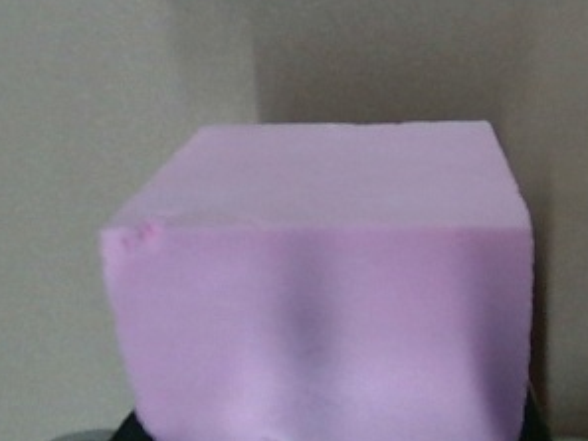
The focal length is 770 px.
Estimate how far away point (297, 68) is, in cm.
20.3
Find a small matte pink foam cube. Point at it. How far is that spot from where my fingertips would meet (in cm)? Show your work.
Where the fingertips would meet: at (346, 418), depth ≈ 16.4 cm
Small matte pink foam cube: at (319, 283), depth ≈ 10.9 cm
Forward = object depth - fingertip depth = 10.9 - 16.4 = -5.5 cm
Right of the fingertips ≈ 0.0 cm
Down from the fingertips ≈ -4.0 cm
Total distance = sqrt(forward^2 + right^2 + down^2) = sqrt((-5.5)^2 + 0.0^2 + (-4.0)^2) = 6.8 cm
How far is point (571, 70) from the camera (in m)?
0.21
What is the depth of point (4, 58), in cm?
20.0
